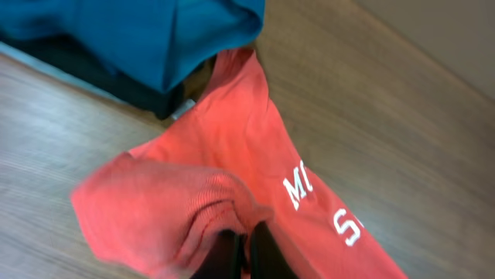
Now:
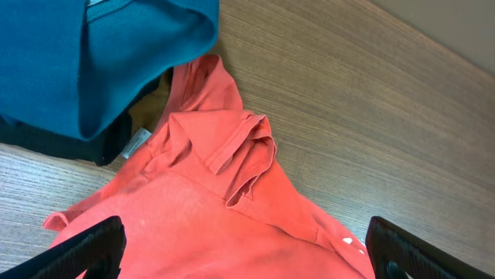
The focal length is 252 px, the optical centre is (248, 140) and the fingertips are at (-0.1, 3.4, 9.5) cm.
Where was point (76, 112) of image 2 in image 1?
[162, 68]
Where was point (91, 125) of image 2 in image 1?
[166, 81]
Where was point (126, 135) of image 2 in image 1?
[180, 99]
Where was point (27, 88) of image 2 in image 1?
[134, 46]
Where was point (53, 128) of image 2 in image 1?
[145, 78]
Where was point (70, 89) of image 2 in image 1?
[162, 50]
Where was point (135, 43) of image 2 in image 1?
[203, 28]
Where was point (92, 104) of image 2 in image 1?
[170, 66]
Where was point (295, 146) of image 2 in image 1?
[306, 129]
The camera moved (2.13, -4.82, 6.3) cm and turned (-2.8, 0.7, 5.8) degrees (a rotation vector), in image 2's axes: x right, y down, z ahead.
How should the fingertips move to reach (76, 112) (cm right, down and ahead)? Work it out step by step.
Match in image 1: (162, 68)
Lens distortion: small
Corrected for the turn = (162, 68) rotated by (2.8, -0.7, -5.8) degrees = (150, 64)
Parallax in x = 150 - 76 = 74 px
Pixels from centre = 150 - 248 = -98 px
Depth = (focal length × move right - pixels from centre × move ahead) / parallax = (252 × 2.13 - (-98) × 6.3) / 74 = (536.76 - (-617.4)) / 74 = 1154.16 / 74 = 15.6 cm
Right of the camera = (x - centre x) × depth / focal length = (76 - 248) × 15.6 / 252 = -10.6 cm
Down from the camera = (y - centre y) × depth / focal length = (112 - 140) × 15.6 / 252 = -1.7 cm
Offset = (right, down, depth) - fingertips = (-10.6, -1.7, 15.6) - (-0.1, 3.4, 9.5) = (-10.5, -5.1, 6.1) cm
Between the fingers? no
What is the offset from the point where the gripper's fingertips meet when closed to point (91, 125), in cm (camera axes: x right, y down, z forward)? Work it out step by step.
Match in image 1: (166, 81)
Lens distortion: small
Corrected for the turn = (166, 81) rotated by (2.8, -0.7, -5.8) degrees = (155, 77)
Parallax in x = 155 - 91 = 64 px
Pixels from centre = 155 - 248 = -93 px
Depth = (focal length × move right - pixels from centre × move ahead) / parallax = (252 × 2.13 - (-93) × 6.3) / 64 = (536.76 - (-585.9)) / 64 = 1122.66 / 64 = 17.5 cm
Right of the camera = (x - centre x) × depth / focal length = (91 - 248) × 17.5 / 252 = -10.9 cm
Down from the camera = (y - centre y) × depth / focal length = (125 - 140) × 17.5 / 252 = -1.0 cm
Offset = (right, down, depth) - fingertips = (-10.9, -1.0, 17.5) - (-0.1, 3.4, 9.5) = (-10.8, -4.4, 8.0) cm
Between the fingers? no
